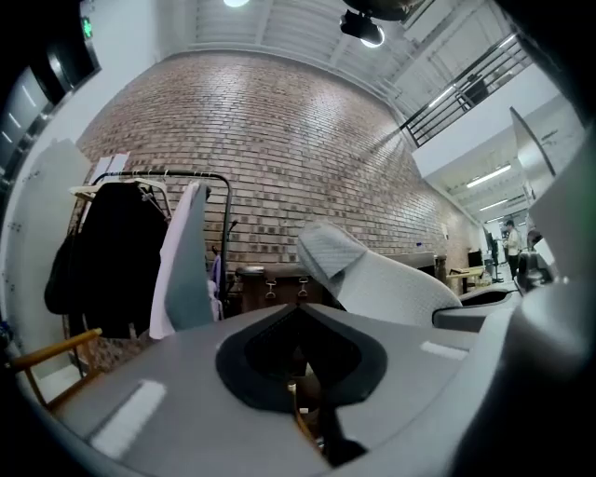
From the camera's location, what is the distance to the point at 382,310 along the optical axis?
0.160 meters

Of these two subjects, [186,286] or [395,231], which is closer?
[186,286]

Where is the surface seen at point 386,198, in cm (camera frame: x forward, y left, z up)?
(142.8, -102.6, 42.0)

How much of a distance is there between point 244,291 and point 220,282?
0.164 meters

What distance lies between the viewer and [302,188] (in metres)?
1.059

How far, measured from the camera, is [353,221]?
3.804 ft

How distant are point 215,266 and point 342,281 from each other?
0.530 meters

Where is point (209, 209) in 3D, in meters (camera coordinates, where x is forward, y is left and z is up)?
(0.798, 0.559, 0.167)

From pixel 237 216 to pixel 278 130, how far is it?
93.0 cm

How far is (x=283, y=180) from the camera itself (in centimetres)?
102.0

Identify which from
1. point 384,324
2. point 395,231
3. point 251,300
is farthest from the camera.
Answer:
point 395,231

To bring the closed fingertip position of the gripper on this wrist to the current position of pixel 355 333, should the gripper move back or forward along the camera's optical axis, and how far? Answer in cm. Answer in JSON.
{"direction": "back", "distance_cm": 5.0}

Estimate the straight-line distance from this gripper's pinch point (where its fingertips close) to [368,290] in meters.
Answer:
0.119

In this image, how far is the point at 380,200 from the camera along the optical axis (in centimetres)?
137.1

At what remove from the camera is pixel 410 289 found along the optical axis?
141mm

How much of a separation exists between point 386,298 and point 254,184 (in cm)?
98.6

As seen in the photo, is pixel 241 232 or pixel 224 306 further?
pixel 241 232

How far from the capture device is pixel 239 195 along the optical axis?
88.4 centimetres

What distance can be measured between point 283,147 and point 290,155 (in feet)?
0.312

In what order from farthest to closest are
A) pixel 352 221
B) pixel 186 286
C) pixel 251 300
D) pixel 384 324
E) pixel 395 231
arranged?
pixel 395 231 → pixel 352 221 → pixel 251 300 → pixel 186 286 → pixel 384 324

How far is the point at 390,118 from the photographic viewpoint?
2.452 meters

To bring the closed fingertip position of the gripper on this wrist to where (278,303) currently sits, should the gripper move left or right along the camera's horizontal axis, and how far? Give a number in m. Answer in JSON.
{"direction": "left", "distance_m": 0.067}

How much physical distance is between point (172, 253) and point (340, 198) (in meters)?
1.174

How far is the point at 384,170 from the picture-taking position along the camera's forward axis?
1.568m

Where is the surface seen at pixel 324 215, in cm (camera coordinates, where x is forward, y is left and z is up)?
(107.1, -21.0, 15.4)

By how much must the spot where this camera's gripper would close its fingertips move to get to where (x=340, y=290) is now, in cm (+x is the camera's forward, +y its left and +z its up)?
(10.3, -6.1, -3.5)
